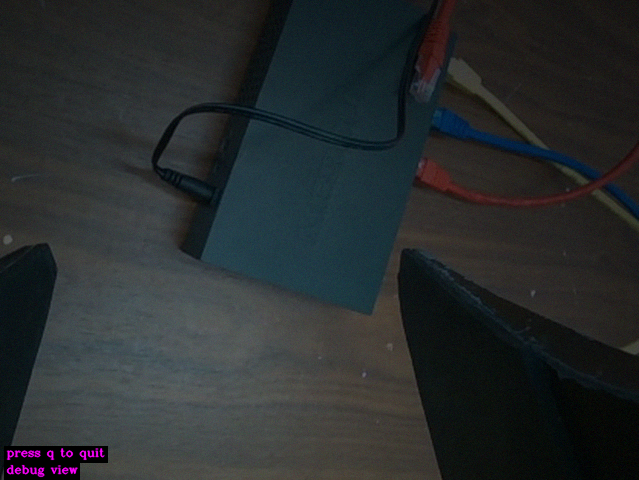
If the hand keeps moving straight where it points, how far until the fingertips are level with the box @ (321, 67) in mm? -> 143
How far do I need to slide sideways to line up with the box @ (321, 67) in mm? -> 40 to the right
